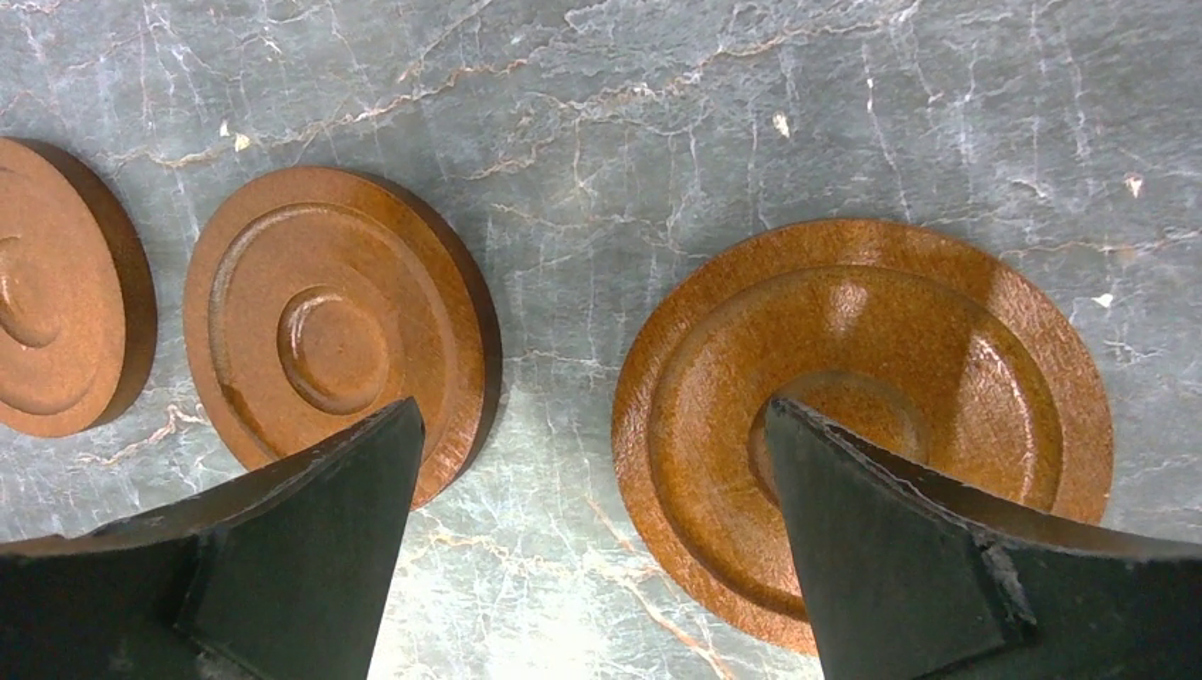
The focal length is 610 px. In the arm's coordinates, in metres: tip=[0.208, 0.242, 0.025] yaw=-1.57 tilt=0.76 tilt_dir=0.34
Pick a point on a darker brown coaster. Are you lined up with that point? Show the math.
Darker brown coaster: pixel (858, 315)
Spot straight below the gripper: (607, 396)
Gap right in the picture: about 0.060 m
Gap up in the picture: about 0.024 m
Picture right, in the arm's axes = (cos(yaw), sin(yaw)) = (cos(-1.57), sin(-1.57)) = (0.001, -1.000)
Picture up, in the arm's axes = (-sin(yaw), cos(yaw)) = (1.000, 0.001)
Move = gap right * picture right + gap up * picture up = 0.060 * (0.001, -1.000) + 0.024 * (1.000, 0.001) = (0.024, -0.060) m
Goal = tip + move = (0.208, 0.242) + (0.024, -0.060) = (0.232, 0.182) m
Length of the move = sqrt(0.024^2 + (-0.060)^2) = 0.065 m
Lined up (within 0.02 m)? 0.065 >= 0.02, so no
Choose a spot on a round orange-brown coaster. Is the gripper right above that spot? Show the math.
Round orange-brown coaster: pixel (77, 286)
Spot straight below the gripper: (607, 396)
Gap right in the picture: about -0.193 m
Gap up in the picture: about 0.023 m
Picture right, in the arm's axes = (cos(yaw), sin(yaw)) = (cos(-1.57), sin(-1.57)) = (0.001, -1.000)
Picture up, in the arm's axes = (-sin(yaw), cos(yaw)) = (1.000, 0.001)
Move = gap right * picture right + gap up * picture up = -0.193 * (0.001, -1.000) + 0.023 * (1.000, 0.001) = (0.023, 0.193) m
Goal = tip + move = (0.208, 0.242) + (0.023, 0.193) = (0.231, 0.435) m
Length of the move = sqrt(0.023^2 + 0.193^2) = 0.194 m
Lined up (within 0.02 m)? 0.194 >= 0.02, so no
